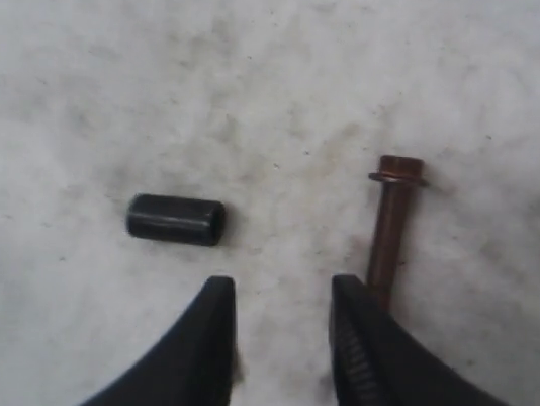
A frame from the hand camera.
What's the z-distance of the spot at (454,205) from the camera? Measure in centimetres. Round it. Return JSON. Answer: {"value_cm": 17}
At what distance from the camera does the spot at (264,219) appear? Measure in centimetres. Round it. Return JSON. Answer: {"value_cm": 19}
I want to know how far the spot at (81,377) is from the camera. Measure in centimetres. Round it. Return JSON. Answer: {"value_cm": 21}
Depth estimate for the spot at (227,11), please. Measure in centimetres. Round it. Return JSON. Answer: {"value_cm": 20}
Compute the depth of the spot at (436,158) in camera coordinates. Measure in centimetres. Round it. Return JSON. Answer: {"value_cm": 17}
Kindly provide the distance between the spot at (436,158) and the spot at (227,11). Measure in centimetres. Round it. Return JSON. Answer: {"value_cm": 10}
